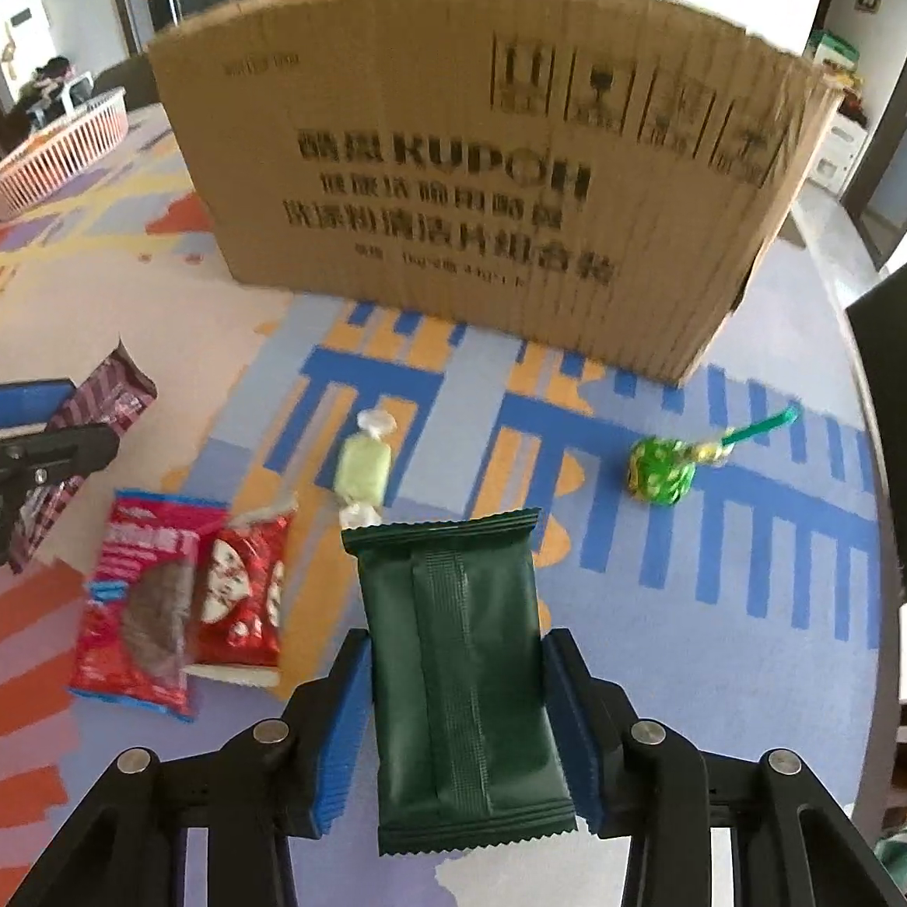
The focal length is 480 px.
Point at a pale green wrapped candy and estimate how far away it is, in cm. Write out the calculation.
Location: (360, 467)
Endpoints: (337, 463), (389, 472)
Size in the image = sqrt((389 - 337)**2 + (472 - 463)**2) = 53 px
Real size ~ 1.9 cm
Distance = focal length * real size / size in the image = 480 * 1.9 / 53 = 17.2 cm
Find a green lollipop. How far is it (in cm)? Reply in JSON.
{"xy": [666, 467], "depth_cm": 15.4}
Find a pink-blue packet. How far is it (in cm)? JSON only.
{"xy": [141, 600], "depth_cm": 13.6}
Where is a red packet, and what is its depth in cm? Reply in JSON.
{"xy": [241, 592], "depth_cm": 13.7}
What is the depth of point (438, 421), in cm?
18.5
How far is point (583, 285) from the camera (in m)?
0.158
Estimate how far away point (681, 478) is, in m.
0.154
